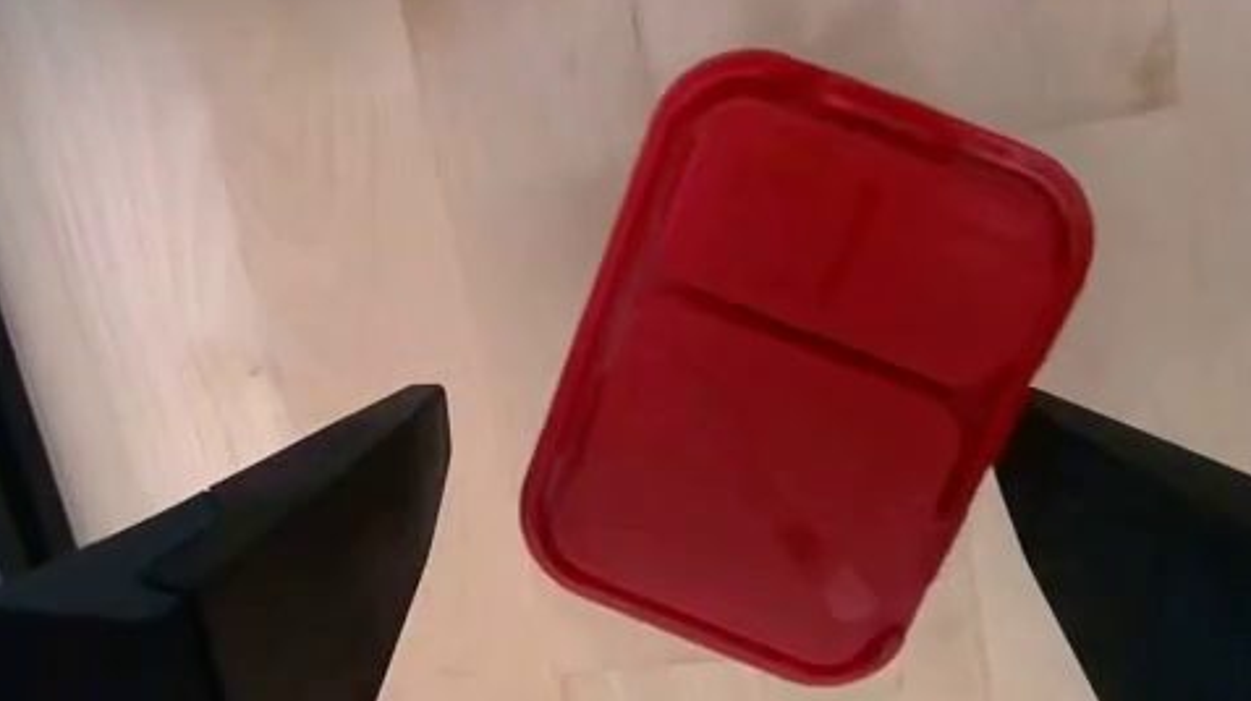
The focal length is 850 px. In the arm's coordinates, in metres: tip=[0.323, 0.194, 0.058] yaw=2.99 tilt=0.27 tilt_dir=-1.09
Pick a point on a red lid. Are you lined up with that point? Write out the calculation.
Red lid: pixel (815, 367)
Where the gripper would land: (728, 428)
Offset right in the image ≈ 0.010 m
Offset up in the image ≈ 0.012 m
Image right, in the arm's axes = (cos(yaw), sin(yaw)) = (cos(2.99), sin(2.99)) = (-0.989, 0.151)
Image up, in the arm's axes = (-sin(yaw), cos(yaw)) = (-0.151, -0.989)
Move = offset right · image right + offset up · image up = 0.010 · (-0.989, 0.151) + 0.012 · (-0.151, -0.989) = (-0.012, -0.010) m
Goal = tip + move = (0.323, 0.194) + (-0.012, -0.010) = (0.311, 0.184) m
Length of the move = √((-0.012)² + (-0.010)²) = 0.016 m
Lined up (within 0.02 m)? 0.016 < 0.02, so yes
